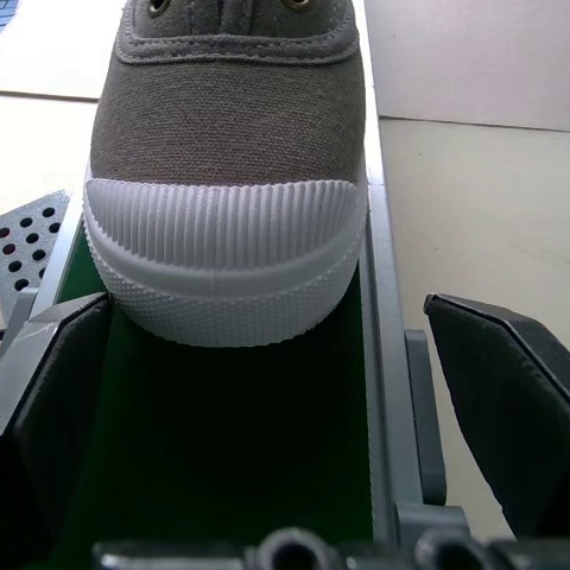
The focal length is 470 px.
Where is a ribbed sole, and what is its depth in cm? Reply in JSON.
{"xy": [210, 266], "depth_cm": 8.0}
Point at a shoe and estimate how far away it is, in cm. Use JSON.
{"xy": [226, 202], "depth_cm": 7.8}
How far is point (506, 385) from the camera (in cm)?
7.4
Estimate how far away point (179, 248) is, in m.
0.080
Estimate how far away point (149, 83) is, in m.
0.086
